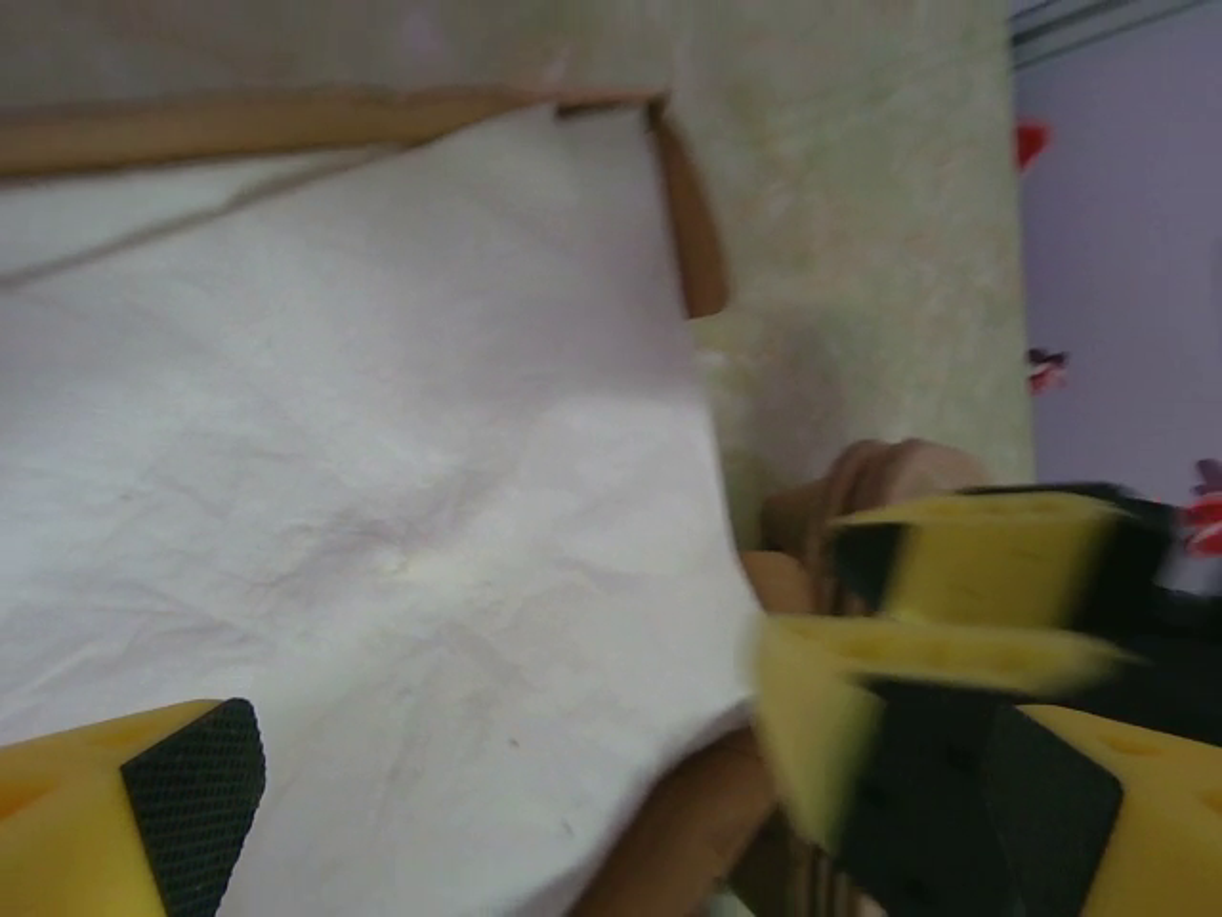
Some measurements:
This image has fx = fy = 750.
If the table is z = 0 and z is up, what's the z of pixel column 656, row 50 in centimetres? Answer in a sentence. Its height is 0.0 centimeters.
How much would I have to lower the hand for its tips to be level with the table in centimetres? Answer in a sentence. I'd estimate 12.3 centimeters.
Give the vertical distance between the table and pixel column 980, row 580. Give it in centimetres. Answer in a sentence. Its height is 12.0 centimeters.
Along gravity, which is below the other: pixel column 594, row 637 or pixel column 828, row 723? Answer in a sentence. Pixel column 594, row 637 is lower.
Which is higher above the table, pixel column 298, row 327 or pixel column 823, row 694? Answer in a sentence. Pixel column 823, row 694 is higher.
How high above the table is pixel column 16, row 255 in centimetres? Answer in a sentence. It's 3.0 centimeters up.
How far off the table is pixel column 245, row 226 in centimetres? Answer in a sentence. Its height is 2.8 centimeters.
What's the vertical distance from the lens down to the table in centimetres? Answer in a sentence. The camera is at 19.2 centimeters.
